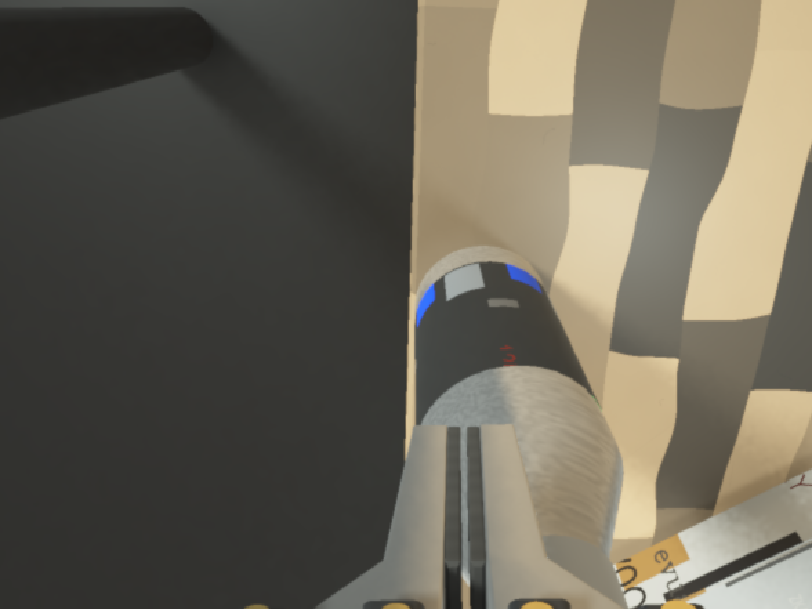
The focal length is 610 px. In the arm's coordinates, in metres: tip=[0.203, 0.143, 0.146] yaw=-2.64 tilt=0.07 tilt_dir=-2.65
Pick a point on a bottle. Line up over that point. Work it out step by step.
Bottle: pixel (529, 384)
Spot straight below the gripper: (436, 214)
Gap right in the image ≈ 0.019 m
Gap up in the image ≈ -0.013 m
Image right, in the arm's axes = (cos(yaw), sin(yaw)) = (cos(-2.64), sin(-2.64)) = (-0.877, -0.481)
Image up, in the arm's axes = (-sin(yaw), cos(yaw)) = (0.481, -0.877)
Move = gap right · image right + gap up · image up = 0.019 · (-0.877, -0.481) + (-0.013) · (0.481, -0.877) = (-0.023, 0.002) m
Target = tip + move = (0.203, 0.143) + (-0.023, 0.002) = (0.180, 0.145) m
Distance to move = √((-0.023)² + 0.002²) = 0.023 m
Already lined up (within 0.02 m)? 0.023 ≥ 0.02, so no
